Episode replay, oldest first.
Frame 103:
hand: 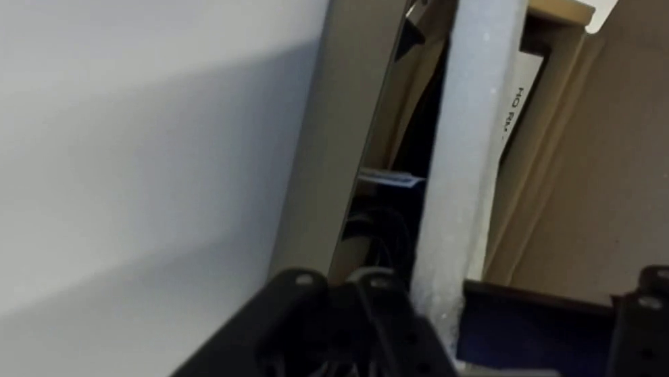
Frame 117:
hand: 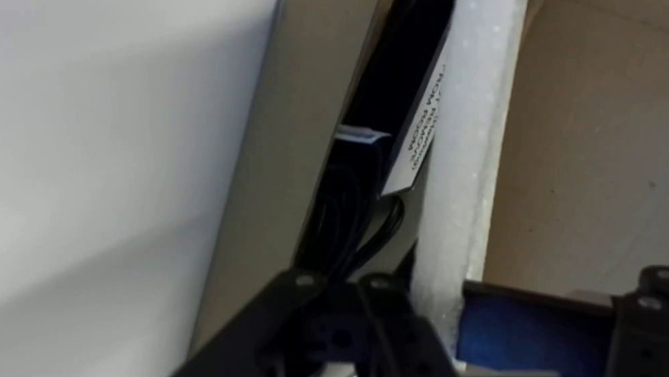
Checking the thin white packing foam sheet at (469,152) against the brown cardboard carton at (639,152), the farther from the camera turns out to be the brown cardboard carton.
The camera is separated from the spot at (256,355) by 9.9 cm.
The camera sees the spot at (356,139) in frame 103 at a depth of 19.7 cm.
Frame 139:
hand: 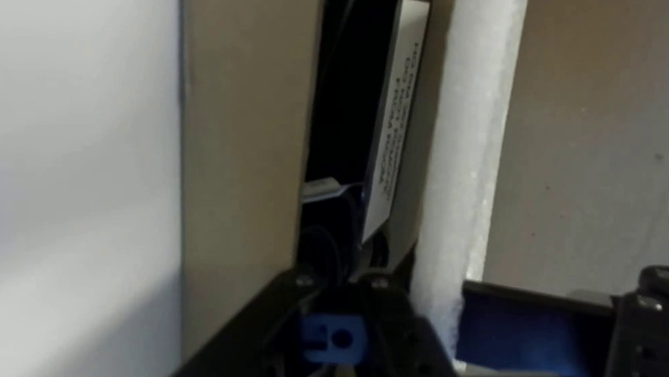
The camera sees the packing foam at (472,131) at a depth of 11.8 cm.
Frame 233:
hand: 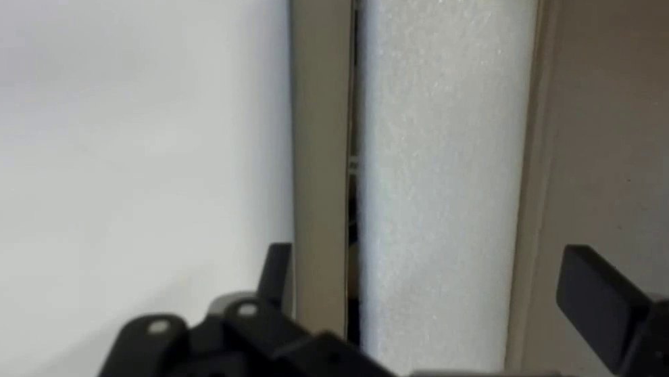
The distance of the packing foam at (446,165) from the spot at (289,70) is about 8.6 cm.
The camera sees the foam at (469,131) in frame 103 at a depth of 11.9 cm.
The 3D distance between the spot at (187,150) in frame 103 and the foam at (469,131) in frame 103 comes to 11.0 cm.
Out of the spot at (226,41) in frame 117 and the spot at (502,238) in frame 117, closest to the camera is the spot at (226,41) in frame 117.
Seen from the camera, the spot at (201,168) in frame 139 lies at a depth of 14.7 cm.
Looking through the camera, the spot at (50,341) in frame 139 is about 11.7 cm away.
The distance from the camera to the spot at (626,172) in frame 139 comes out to 21.8 cm.
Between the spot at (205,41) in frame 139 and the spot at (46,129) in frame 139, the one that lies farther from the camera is the spot at (205,41) in frame 139.
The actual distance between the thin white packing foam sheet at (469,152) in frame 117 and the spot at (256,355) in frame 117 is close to 6.8 cm.
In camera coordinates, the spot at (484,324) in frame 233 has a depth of 29.3 cm.
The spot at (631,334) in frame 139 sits 9.8 cm from the camera.
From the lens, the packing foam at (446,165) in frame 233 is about 23.8 cm away.
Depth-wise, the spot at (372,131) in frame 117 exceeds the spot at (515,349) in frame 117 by 9.9 cm.
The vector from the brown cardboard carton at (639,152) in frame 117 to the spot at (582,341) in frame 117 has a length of 15.8 cm.
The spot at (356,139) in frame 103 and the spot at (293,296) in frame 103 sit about 9.2 cm from each other.
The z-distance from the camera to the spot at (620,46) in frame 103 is 24.4 cm.
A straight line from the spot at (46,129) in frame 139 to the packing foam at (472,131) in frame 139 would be 9.3 cm long.
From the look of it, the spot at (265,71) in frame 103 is 19.3 cm from the camera.
